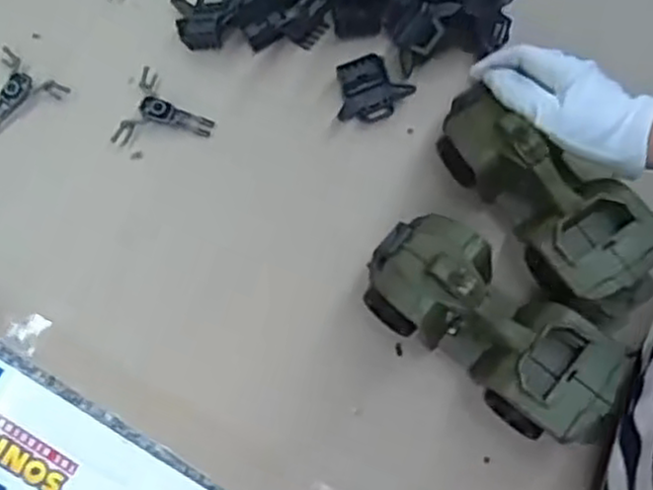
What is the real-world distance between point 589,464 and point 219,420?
26.8cm

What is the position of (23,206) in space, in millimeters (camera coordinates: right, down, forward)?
(-259, -33, 620)

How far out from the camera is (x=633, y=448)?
0.437 meters

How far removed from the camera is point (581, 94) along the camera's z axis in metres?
0.527

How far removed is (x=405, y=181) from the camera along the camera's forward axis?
604 mm

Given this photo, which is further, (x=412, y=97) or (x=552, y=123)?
(x=412, y=97)

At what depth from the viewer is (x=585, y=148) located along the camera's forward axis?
1.708 feet

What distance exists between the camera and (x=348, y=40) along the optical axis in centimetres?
64.2

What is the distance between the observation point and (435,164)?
24.05 inches

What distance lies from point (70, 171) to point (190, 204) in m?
0.107

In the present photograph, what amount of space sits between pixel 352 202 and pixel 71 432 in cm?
28.0

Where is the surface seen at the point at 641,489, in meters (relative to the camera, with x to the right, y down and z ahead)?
(0.179, 0.139, 0.427)

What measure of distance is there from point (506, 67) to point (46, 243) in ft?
1.311

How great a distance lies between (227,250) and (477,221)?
0.208 m

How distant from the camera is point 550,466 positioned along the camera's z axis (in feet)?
1.748

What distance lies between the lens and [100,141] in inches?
24.40

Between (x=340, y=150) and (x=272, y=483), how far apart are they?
0.871ft

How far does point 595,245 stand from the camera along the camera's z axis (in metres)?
0.532

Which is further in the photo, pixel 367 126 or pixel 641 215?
pixel 367 126

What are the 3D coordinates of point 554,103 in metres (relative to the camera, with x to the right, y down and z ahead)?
(0.159, -0.099, 0.523)

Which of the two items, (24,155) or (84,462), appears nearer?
(84,462)
